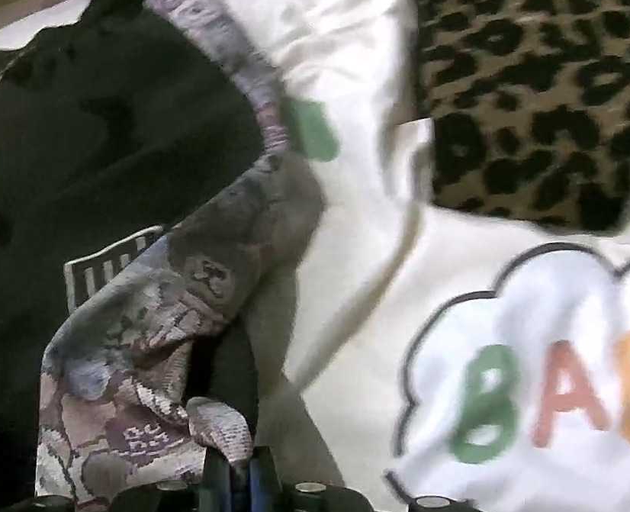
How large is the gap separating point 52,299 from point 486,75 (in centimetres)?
24.6

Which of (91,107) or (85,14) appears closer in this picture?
(91,107)

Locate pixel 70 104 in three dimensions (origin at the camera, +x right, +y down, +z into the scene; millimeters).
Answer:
(-164, -109, 355)

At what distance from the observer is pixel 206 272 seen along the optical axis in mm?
228

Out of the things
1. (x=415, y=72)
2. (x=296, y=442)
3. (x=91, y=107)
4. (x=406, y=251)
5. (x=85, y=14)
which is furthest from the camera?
(x=85, y=14)

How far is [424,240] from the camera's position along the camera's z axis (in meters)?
0.252

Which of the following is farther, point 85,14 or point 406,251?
point 85,14

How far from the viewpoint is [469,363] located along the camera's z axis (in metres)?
0.218

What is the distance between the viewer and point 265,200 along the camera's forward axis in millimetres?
248

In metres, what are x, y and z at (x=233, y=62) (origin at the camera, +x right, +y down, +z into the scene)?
(-0.045, -0.115, 0.317)

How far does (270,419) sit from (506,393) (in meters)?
0.097

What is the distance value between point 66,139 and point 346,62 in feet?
0.598

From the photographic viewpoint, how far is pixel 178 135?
30.4cm

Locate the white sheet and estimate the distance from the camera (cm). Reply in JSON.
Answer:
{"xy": [401, 23], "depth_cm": 32.7}

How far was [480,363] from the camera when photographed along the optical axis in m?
0.216

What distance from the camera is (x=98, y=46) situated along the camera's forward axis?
1.266 feet

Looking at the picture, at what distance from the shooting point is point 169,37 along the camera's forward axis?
1.126 ft

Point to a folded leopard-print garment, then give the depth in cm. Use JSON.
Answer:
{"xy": [583, 15], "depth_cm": 23.1}

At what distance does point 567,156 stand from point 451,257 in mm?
70
